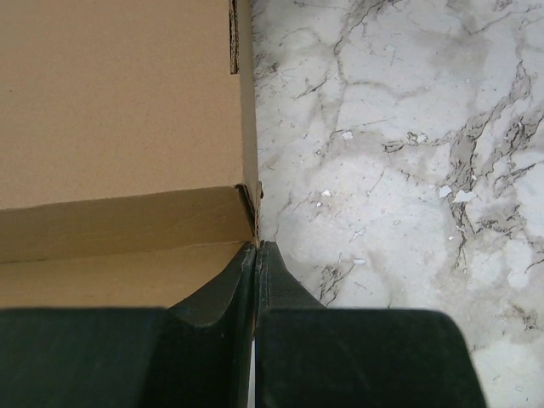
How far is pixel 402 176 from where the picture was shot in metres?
0.201

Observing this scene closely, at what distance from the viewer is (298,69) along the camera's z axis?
0.241 metres

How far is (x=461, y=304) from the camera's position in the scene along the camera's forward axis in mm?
170

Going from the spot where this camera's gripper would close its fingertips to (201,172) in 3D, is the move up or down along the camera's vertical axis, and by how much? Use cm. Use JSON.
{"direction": "up", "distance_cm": 3.3}

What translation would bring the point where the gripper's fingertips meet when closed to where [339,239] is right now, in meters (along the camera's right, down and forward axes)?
(0.044, -0.001, 0.040)

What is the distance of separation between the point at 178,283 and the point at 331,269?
0.084 metres

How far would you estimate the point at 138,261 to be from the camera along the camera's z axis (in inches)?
7.20

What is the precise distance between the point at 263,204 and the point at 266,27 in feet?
0.498

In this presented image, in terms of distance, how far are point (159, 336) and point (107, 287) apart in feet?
0.557

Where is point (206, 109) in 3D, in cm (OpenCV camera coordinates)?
(-3.1, -4.5, 15.1)

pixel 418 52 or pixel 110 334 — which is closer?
pixel 110 334

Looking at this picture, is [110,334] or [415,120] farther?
[415,120]

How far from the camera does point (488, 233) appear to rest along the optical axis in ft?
0.600

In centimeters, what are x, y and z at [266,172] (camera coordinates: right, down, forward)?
(-0.5, -2.2, 21.0)

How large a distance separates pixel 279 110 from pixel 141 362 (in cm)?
21.5

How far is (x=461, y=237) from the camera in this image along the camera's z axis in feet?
0.601

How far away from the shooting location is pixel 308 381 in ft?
0.096

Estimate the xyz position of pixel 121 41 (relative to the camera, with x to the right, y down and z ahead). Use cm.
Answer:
(-8.1, -8.9, 17.5)

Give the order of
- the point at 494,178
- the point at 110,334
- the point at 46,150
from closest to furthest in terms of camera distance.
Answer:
the point at 110,334
the point at 46,150
the point at 494,178

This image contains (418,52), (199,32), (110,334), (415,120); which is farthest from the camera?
(418,52)

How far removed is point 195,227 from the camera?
0.164 meters

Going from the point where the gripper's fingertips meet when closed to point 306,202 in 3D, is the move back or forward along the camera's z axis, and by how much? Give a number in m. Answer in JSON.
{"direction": "forward", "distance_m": 0.050}

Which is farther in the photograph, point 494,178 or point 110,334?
point 494,178

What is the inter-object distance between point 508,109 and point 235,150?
0.187 meters

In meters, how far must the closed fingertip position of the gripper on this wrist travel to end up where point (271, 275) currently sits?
0.048

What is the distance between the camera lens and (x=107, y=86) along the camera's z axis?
16.3 cm

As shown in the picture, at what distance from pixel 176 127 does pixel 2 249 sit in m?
0.118
